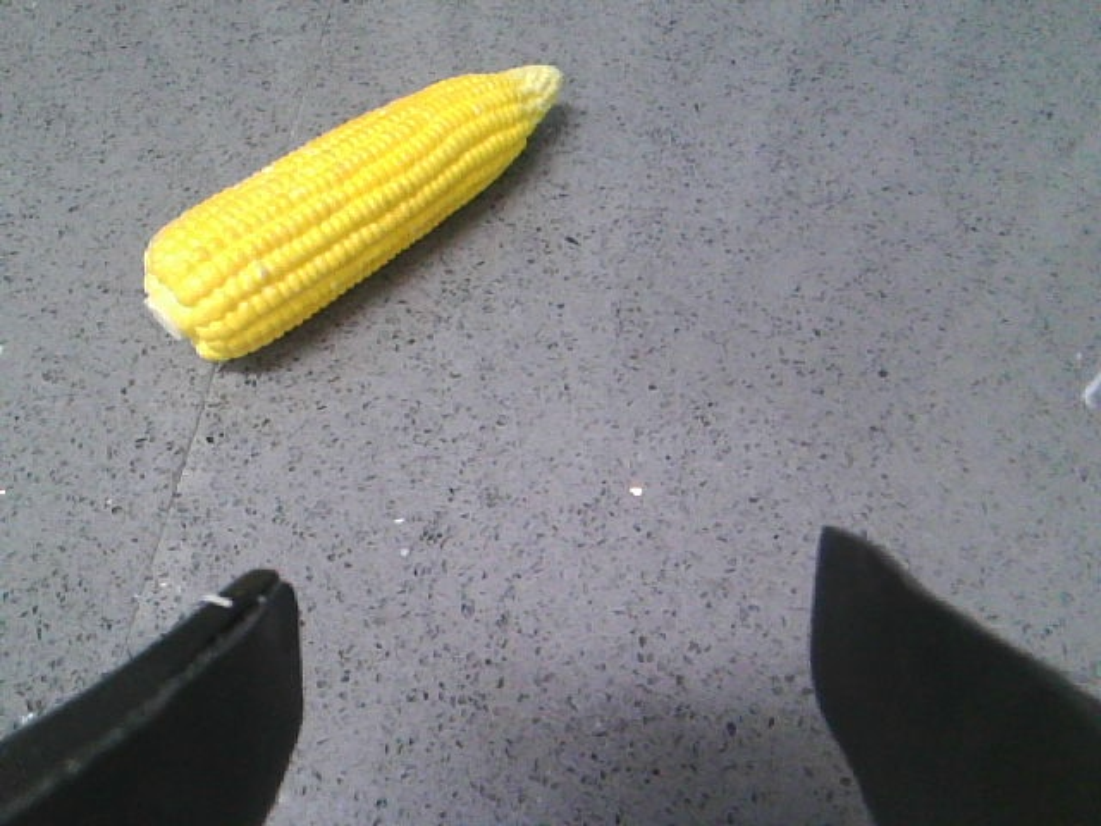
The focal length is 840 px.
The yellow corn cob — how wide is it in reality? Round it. 0.05m
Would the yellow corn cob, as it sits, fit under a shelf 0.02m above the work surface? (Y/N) N
